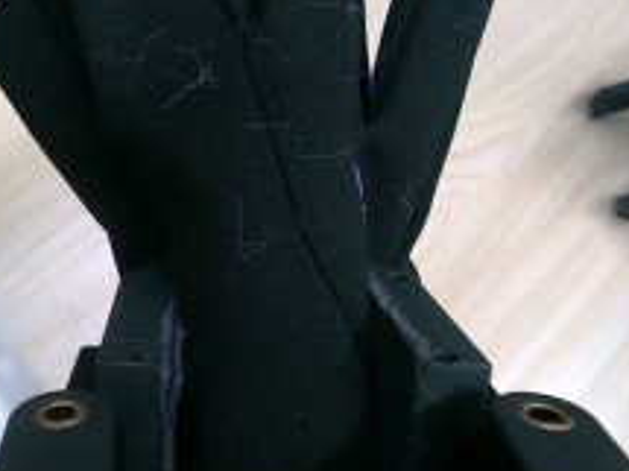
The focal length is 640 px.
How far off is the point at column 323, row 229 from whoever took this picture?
90 mm.

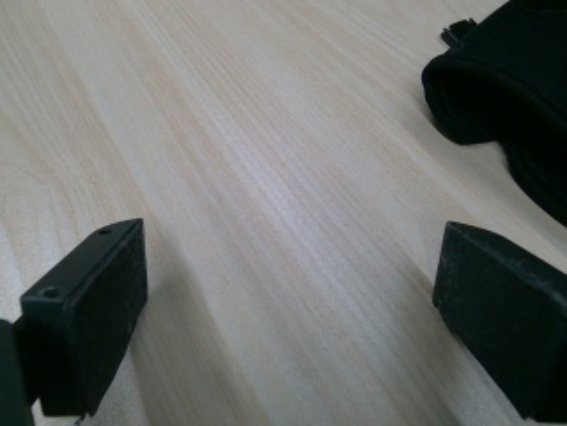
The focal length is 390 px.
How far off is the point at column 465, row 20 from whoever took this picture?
162 mm.

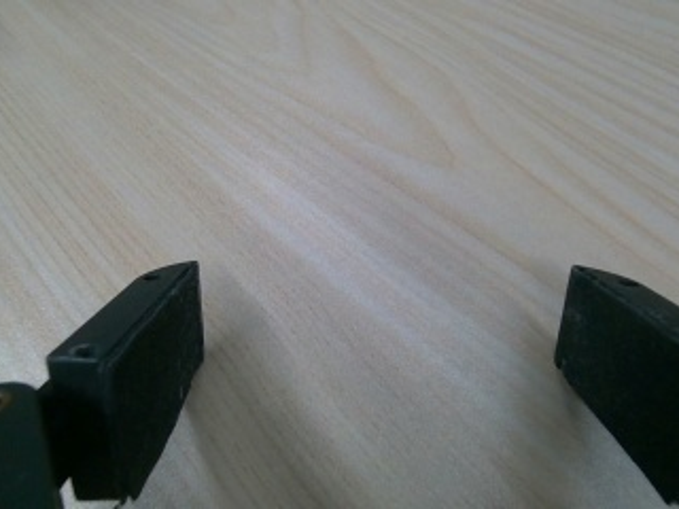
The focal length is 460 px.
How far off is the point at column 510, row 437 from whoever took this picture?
95 mm.

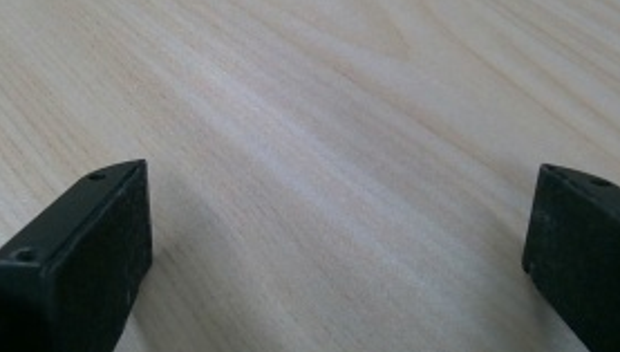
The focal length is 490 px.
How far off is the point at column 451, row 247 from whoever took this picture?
106 mm.

